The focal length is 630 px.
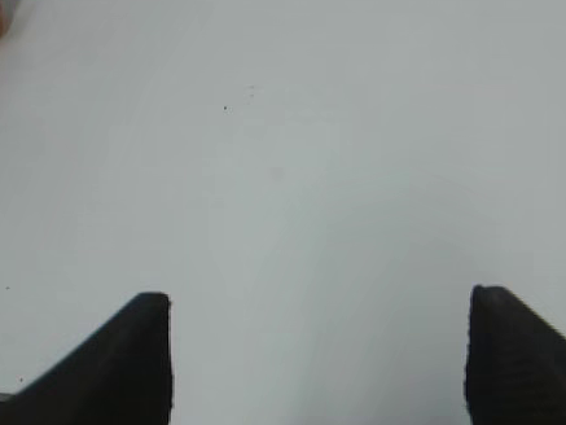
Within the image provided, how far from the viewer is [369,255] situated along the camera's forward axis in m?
0.400

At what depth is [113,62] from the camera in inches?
19.85

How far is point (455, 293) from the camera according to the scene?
1.256ft

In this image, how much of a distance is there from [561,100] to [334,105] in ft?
0.561

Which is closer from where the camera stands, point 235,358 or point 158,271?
point 235,358

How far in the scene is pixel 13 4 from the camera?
546 mm

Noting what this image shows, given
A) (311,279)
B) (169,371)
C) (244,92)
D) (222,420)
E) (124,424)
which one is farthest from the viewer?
(244,92)

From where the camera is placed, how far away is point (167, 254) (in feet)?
1.334

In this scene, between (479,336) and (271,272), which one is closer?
(479,336)

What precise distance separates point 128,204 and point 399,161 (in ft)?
0.610

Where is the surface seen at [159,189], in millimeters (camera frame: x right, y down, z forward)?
(-82, -15, 435)

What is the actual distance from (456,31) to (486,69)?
4.8cm

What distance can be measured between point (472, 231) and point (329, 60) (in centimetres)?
18.3

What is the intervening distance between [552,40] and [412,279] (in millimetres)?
254

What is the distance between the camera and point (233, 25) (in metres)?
0.525

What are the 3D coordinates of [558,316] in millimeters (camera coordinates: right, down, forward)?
(165, 62, 371)

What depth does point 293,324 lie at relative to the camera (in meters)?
0.376

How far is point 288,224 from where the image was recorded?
0.415 meters

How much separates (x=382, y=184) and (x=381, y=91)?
0.088 m

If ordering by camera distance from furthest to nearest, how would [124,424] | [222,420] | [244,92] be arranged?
[244,92]
[222,420]
[124,424]

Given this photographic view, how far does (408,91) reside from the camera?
47.8cm

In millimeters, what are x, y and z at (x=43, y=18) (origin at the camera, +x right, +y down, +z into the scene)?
(-194, -158, 536)

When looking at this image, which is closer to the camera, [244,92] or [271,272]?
[271,272]
